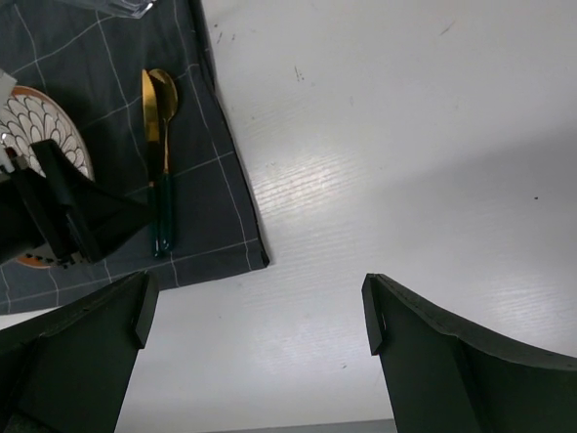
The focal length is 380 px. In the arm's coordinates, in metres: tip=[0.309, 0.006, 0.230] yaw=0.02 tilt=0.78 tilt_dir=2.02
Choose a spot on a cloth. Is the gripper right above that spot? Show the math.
Cloth: pixel (85, 58)
Where the gripper would land: (358, 213)
Error right in the picture: about -0.294 m
Error up in the picture: about 0.156 m
Picture right, in the arm's axes = (cos(yaw), sin(yaw)) = (cos(0.02), sin(0.02)) = (1.000, 0.020)
Picture up, in the arm's axes = (-sin(yaw), cos(yaw)) = (-0.020, 1.000)
Move = error right * picture right + error up * picture up = -0.294 * (1.000, 0.020) + 0.156 * (-0.020, 1.000) = (-0.297, 0.150) m
Target = tip + move = (0.309, 0.006) + (-0.297, 0.150) = (0.012, 0.156) m
Length of the move = sqrt((-0.297)^2 + 0.150^2) = 0.333 m
Lined up (within 0.02 m)? 0.333 >= 0.02, so no
